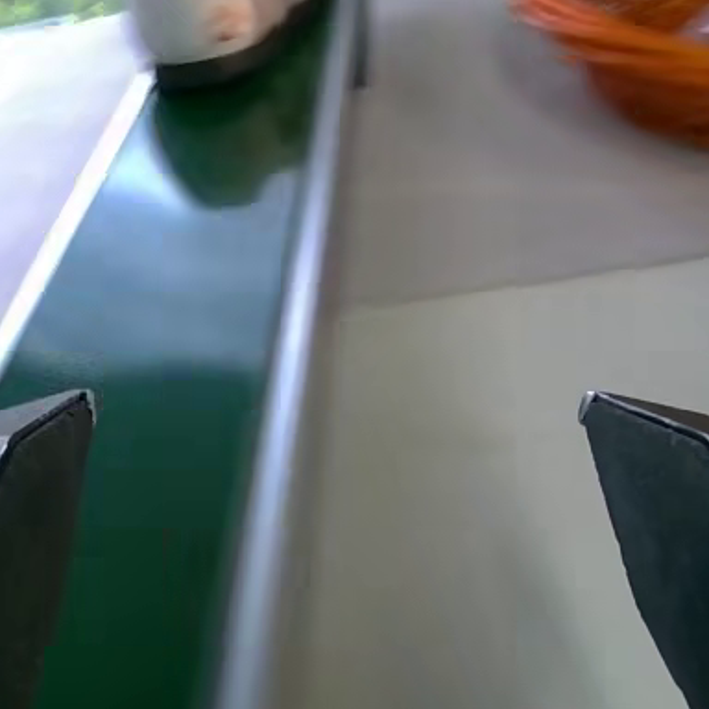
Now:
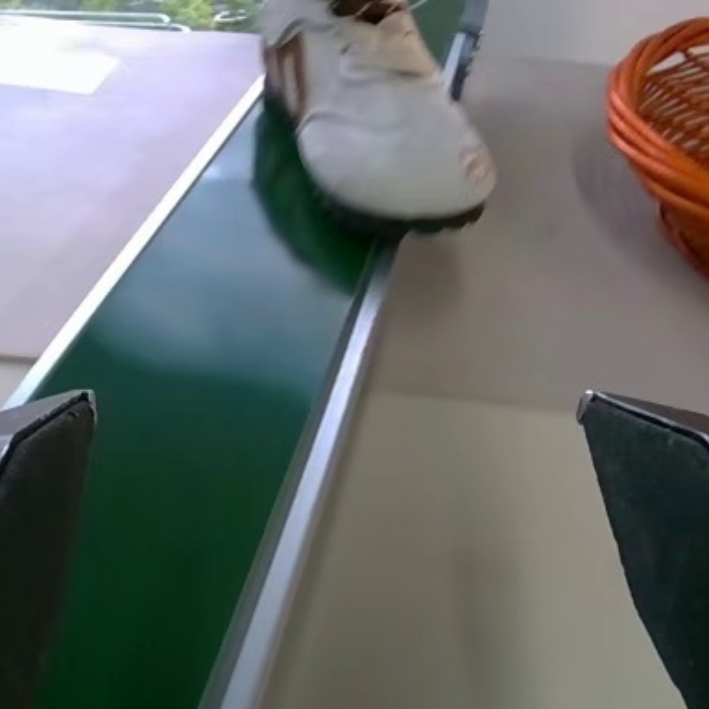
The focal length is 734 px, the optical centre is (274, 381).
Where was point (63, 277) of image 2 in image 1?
[17, 275]
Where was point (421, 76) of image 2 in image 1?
moved
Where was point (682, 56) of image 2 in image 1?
out of view
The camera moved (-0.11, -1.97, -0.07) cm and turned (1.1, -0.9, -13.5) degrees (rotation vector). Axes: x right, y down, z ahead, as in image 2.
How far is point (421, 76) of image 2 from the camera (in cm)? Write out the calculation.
Match in image 1: it moved, so can't triangulate
Depth ≈ 28.1 cm
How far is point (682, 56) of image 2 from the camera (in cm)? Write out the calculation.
Match in image 1: out of view, so can't triangulate
Depth ≈ 41.2 cm
